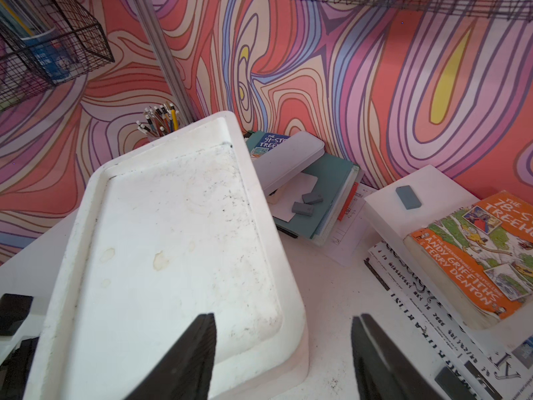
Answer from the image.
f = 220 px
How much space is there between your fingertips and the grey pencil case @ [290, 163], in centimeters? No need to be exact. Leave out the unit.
44
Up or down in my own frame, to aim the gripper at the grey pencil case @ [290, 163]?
down
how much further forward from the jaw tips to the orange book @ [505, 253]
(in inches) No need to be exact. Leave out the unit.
7
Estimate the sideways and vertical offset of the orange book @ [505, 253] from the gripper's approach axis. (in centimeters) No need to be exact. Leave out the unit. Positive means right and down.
29, 11
